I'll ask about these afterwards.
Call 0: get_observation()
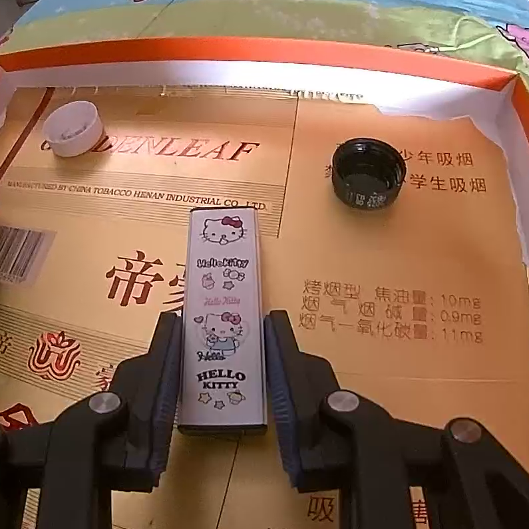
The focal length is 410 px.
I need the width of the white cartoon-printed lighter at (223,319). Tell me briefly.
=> My estimate is 2.4 cm.
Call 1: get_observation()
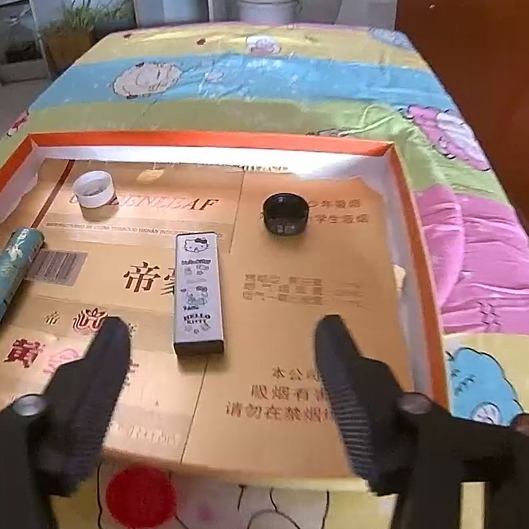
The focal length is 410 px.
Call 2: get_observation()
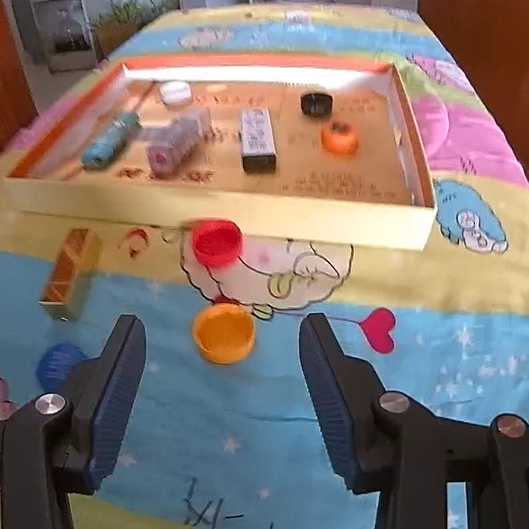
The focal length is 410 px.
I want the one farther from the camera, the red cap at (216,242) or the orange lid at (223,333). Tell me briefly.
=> Farther: the red cap
